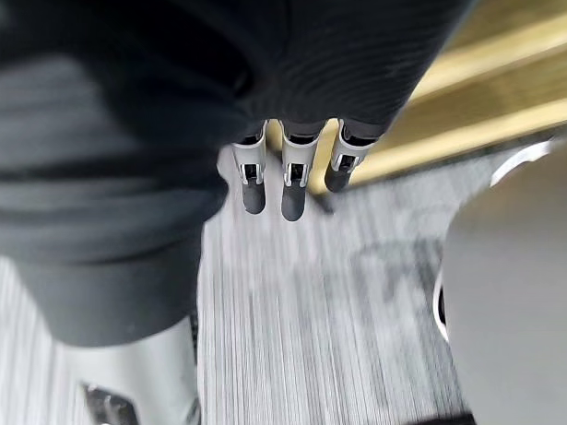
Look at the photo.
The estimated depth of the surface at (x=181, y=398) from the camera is 0.065 m.
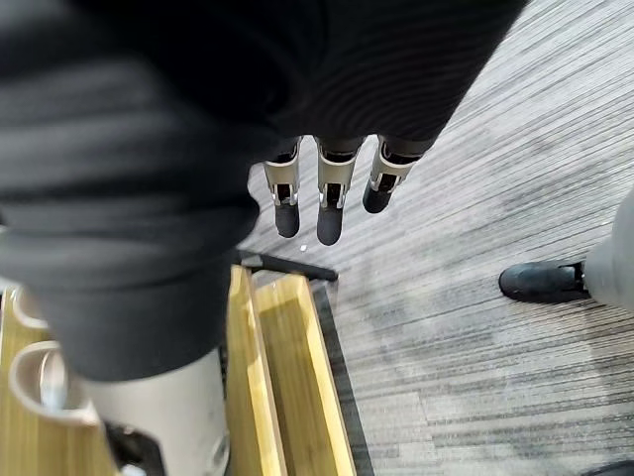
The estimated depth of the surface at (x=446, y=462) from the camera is 0.536 m.
